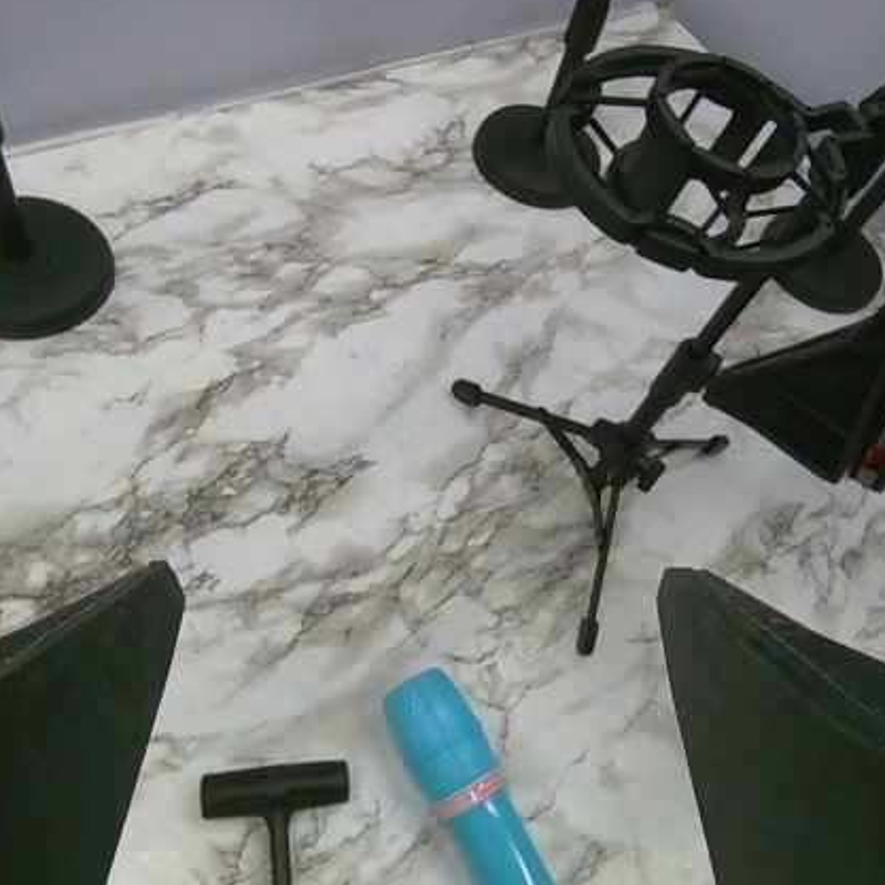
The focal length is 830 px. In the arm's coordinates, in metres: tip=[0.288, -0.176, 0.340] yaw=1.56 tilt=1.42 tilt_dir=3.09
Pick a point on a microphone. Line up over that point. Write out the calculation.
Microphone: at (434, 722)
Where the gripper would land: (313, 844)
Offset right in the picture ≈ 0.053 m
Offset up in the picture ≈ 0.053 m
Picture right, in the arm's axes = (cos(yaw), sin(yaw)) = (cos(1.56), sin(1.56)) = (0.011, 1.000)
Picture up, in the arm's axes = (-sin(yaw), cos(yaw)) = (-1.000, 0.011)
Move = offset right × picture right + offset up × picture up = 0.053 × (0.011, 1.000) + 0.053 × (-1.000, 0.011) = (-0.052, 0.054) m
Target = tip + move = (0.288, -0.176) + (-0.052, 0.054) = (0.236, -0.122) m
Distance to move = √((-0.052)² + 0.054²) = 0.075 m
Already lined up (within 0.02 m)? 0.075 ≥ 0.02, so no
